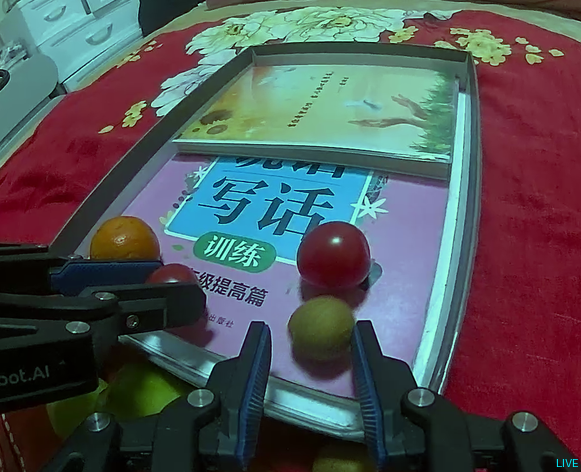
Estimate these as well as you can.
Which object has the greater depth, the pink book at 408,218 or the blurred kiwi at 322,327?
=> pink book
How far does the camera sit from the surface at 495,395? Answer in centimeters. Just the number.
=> 10.9
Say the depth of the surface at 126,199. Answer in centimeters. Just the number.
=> 23.5
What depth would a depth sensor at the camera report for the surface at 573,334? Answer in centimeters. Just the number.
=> 11.3
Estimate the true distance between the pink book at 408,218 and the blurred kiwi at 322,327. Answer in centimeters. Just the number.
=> 8.6
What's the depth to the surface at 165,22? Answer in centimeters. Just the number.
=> 133.4
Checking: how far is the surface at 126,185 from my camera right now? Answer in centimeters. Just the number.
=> 23.4
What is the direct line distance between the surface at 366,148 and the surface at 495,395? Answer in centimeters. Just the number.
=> 15.1
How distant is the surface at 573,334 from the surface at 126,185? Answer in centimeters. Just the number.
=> 28.6
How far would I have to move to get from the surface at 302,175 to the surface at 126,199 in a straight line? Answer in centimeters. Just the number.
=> 13.0
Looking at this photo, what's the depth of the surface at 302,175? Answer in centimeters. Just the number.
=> 21.4
